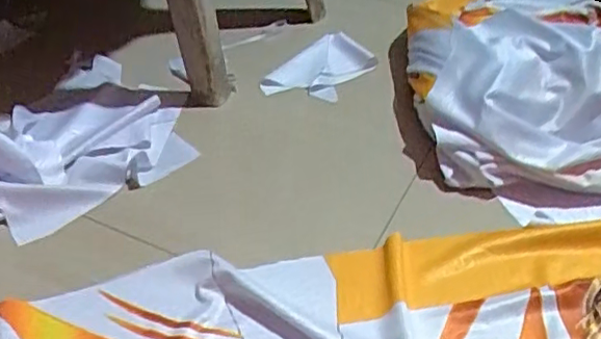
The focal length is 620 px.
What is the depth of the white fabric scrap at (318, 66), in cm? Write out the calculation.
Edge pixels: (266, 95), (350, 37)
True span ~ 14.2 cm
Apparent span = sqrt((350 - 266)**2 + (95 - 37)**2) = 102 px
Distance from the camera = focal length * true span / apparent span = 620 * 14.2 / 102 = 86.3 cm
